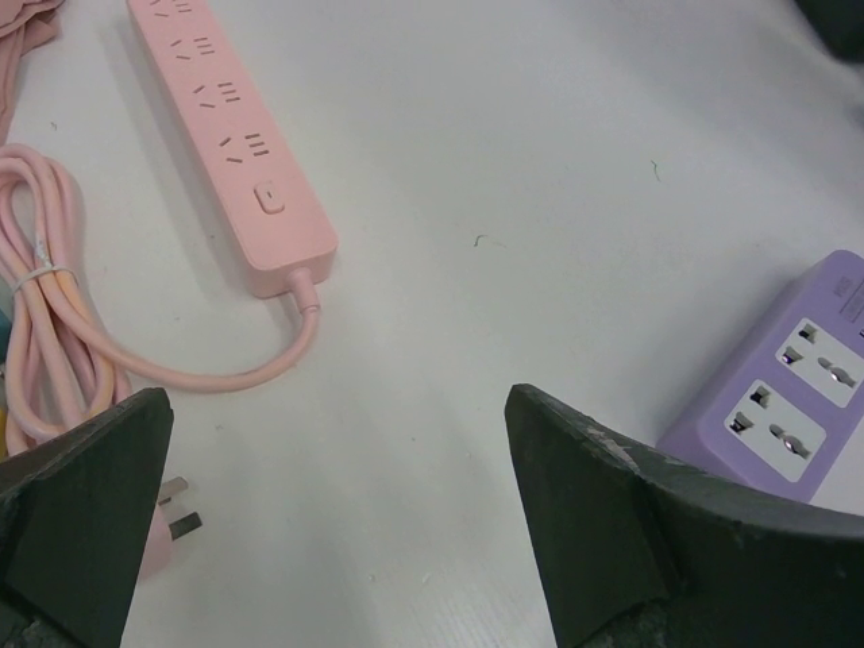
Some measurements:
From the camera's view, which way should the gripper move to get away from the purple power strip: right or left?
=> Left.
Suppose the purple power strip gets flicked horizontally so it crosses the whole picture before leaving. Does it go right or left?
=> Left.
